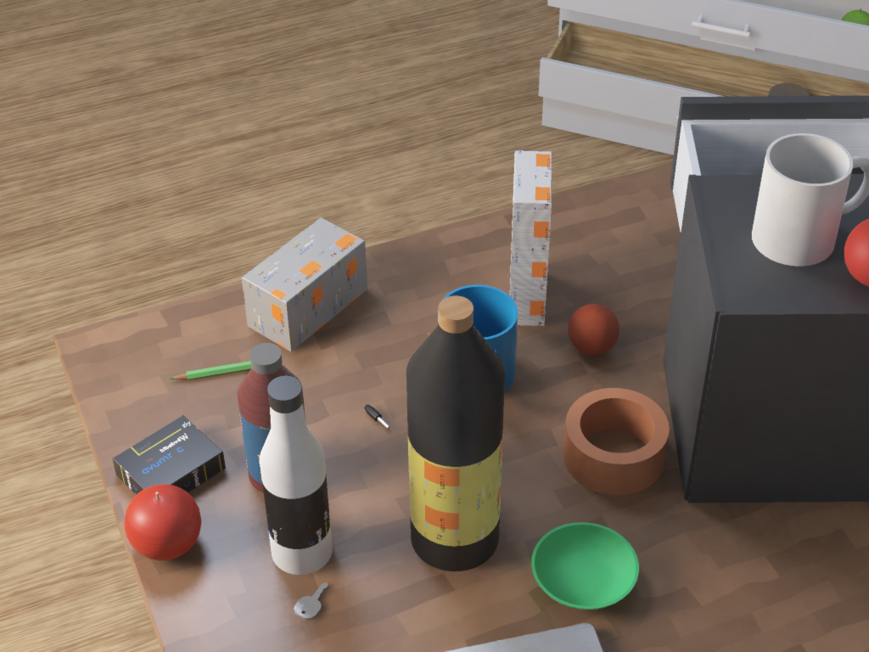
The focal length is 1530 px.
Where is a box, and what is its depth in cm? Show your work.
Position in the image: (530, 235)
Edges: (527, 325), (534, 151)
Size in pixels = √((534 - 527)² + (325 - 151)²) = 174 px
Physical size ≈ 20.0 cm
Distance = focal length × physical size / size in pixels = 1530 × 20.0 / 174 = 175.9 cm
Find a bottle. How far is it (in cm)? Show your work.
Position in the image: (455, 441)
Edges: (407, 433), (502, 433)
Size in pixels = 502 - 407 = 95 px
Physical size ≈ 8.6 cm
Distance = focal length × physical size / size in pixels = 1530 × 8.6 / 95 = 138.5 cm
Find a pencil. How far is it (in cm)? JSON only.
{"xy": [214, 371], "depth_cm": 168.1}
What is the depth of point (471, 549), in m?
1.474
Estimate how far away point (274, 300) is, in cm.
167.3
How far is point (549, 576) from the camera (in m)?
1.480
